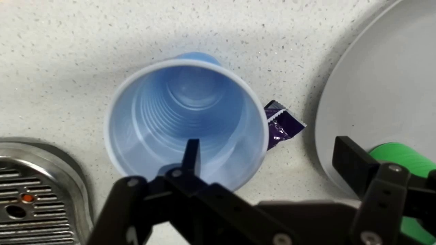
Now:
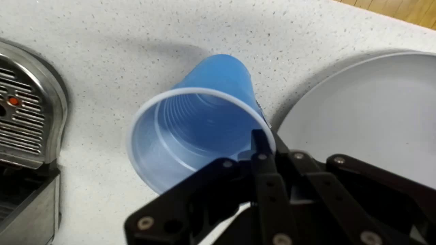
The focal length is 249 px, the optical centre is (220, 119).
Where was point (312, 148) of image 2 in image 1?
[361, 130]
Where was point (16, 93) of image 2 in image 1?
[27, 189]
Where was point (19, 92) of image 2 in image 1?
[29, 187]
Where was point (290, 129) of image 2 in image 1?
[328, 119]
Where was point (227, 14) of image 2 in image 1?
[209, 22]
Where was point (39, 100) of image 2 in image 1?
[51, 188]
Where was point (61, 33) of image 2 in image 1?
[51, 111]
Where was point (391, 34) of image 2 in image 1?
out of view
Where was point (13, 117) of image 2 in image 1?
[34, 214]
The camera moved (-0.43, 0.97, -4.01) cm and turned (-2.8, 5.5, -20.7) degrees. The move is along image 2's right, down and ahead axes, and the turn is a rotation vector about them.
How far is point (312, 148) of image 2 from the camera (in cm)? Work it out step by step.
Match in image 1: (361, 130)
Lens distortion: small
Corrected for the turn = (361, 130) rotated by (2.8, -5.5, 20.7) degrees = (321, 160)
Shift in y = 160 - 148 = 12 px
Pixels from centre = 160 - 119 = 41 px
Depth = (focal length * move down - pixels from centre * move ahead) / shift = (249 * 0.97 - 41 * (-4.01)) / 12 = (241.53 - (-164.41)) / 12 = 405.94 / 12 = 33.8 cm
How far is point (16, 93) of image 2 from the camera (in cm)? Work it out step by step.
Match in image 1: (27, 189)
Lens distortion: small
Corrected for the turn = (27, 189) rotated by (2.8, -5.5, 20.7) degrees = (-24, 99)
Shift in x = -24 - 16 = -40 px
Pixels from centre = -24 - 220 = -244 px
Depth = (focal length * move right - pixels from centre * move ahead) / shift = (249 * (-0.43) - (-244) * (-4.01)) / (-40) = (-107.07 - 978.44) / (-40) = -1085.51 / (-40) = 27.1 cm
